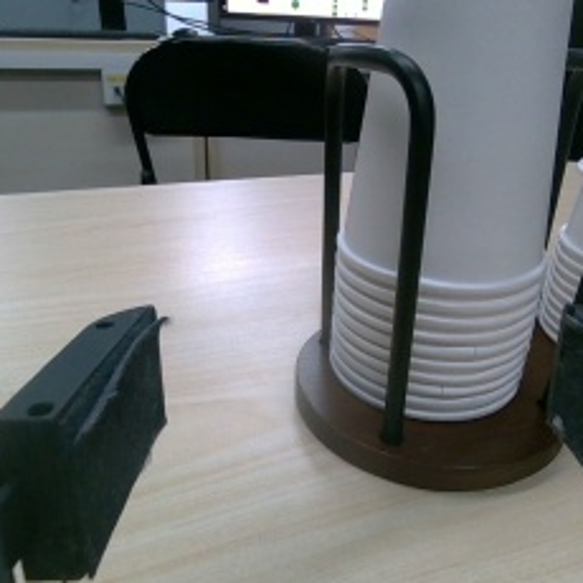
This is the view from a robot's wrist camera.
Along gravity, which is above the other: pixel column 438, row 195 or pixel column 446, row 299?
pixel column 438, row 195
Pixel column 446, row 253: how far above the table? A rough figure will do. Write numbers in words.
seventy-six millimetres
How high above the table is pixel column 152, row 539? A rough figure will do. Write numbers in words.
zero millimetres
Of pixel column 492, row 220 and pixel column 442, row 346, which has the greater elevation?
pixel column 492, row 220
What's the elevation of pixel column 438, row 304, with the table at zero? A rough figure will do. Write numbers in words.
sixty millimetres
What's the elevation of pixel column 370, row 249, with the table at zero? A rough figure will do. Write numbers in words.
seventy-one millimetres
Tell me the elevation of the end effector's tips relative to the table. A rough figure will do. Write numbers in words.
eighty-one millimetres
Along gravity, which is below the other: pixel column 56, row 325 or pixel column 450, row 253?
pixel column 56, row 325
